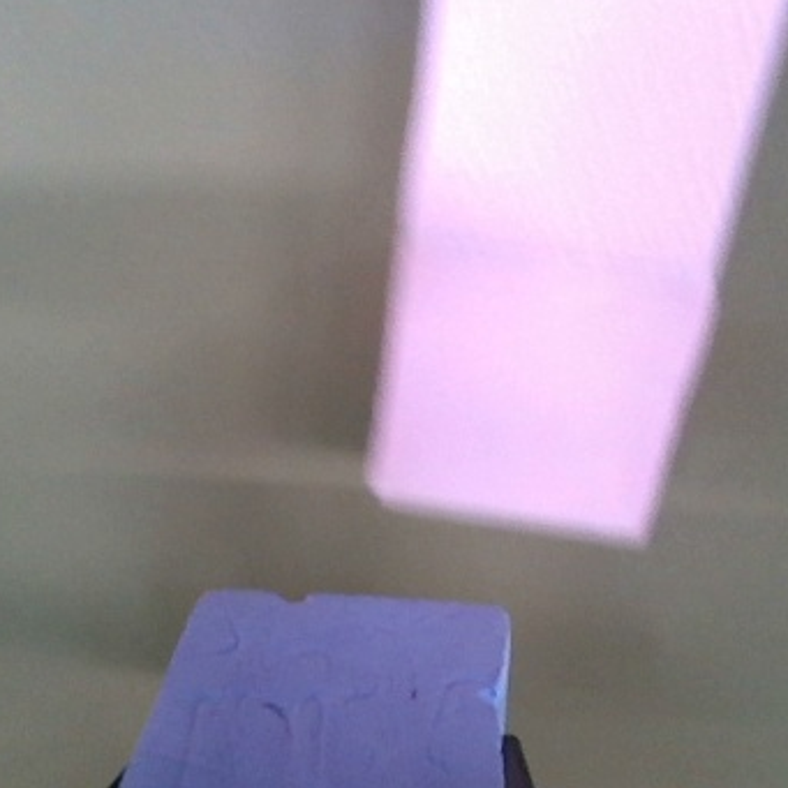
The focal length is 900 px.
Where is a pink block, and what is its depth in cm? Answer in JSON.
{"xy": [599, 58], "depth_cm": 15.9}
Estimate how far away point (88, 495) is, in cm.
28.0
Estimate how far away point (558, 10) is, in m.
0.156
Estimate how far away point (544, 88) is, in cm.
16.2
